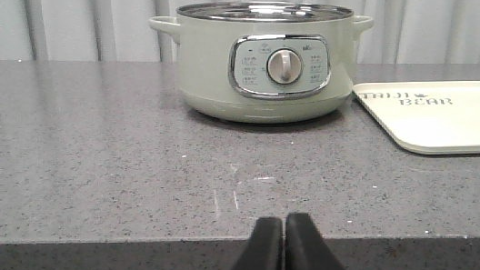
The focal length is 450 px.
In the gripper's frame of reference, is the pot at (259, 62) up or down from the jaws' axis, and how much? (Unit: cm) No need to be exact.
4 centimetres down
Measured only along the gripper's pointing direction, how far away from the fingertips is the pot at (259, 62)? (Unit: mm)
about 401 millimetres
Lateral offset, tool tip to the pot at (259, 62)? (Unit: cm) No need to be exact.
2 centimetres to the left
